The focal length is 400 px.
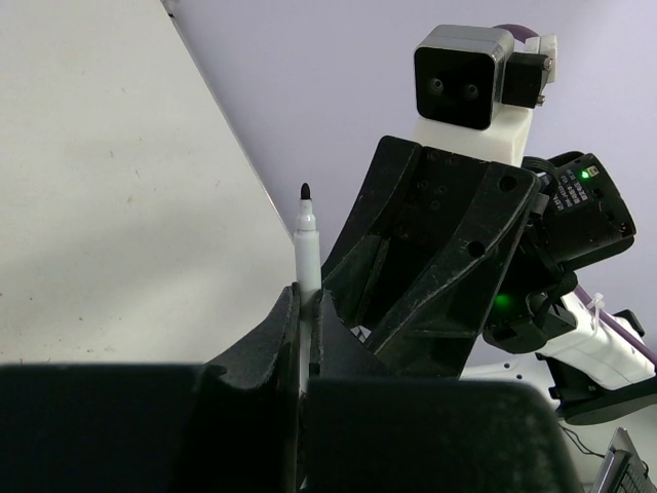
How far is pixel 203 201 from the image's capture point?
606 mm

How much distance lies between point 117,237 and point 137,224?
36 millimetres

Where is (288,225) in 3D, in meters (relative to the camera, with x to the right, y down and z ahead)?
(-0.079, -0.049, 0.833)

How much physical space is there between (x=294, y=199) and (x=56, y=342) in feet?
1.72

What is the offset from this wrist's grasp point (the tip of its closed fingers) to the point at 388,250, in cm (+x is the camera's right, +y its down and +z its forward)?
(3.8, -1.7, 6.0)

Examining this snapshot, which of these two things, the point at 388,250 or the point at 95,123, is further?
the point at 95,123

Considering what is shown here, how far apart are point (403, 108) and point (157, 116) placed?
402 millimetres

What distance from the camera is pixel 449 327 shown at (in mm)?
184

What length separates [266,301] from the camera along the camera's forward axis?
63.8 cm

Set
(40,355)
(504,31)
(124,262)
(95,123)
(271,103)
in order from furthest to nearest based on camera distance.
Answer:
(271,103) > (95,123) > (124,262) > (40,355) > (504,31)

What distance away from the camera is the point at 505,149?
0.641 ft

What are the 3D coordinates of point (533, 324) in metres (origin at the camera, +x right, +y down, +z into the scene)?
(0.150, 0.054, 0.290)

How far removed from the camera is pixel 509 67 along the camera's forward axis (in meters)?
0.18

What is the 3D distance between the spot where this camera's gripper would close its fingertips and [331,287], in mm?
25

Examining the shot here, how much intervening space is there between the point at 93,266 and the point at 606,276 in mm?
748

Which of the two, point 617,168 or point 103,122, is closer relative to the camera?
point 103,122

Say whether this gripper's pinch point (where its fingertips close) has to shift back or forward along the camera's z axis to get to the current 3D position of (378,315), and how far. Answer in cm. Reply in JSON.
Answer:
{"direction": "forward", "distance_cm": 6.4}

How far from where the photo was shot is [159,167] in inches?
21.84

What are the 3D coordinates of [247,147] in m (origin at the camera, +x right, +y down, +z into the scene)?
(-0.161, -0.207, 0.819)

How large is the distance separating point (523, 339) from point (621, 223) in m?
0.11

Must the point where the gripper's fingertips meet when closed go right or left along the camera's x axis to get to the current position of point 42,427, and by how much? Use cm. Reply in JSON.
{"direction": "left", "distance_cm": 1.7}

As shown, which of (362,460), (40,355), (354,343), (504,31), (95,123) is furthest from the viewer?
(95,123)

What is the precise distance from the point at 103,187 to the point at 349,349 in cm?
46.9

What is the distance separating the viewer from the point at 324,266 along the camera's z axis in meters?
0.18

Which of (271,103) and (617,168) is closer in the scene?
(617,168)

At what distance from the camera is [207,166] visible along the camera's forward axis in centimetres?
64.9

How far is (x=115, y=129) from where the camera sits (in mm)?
514
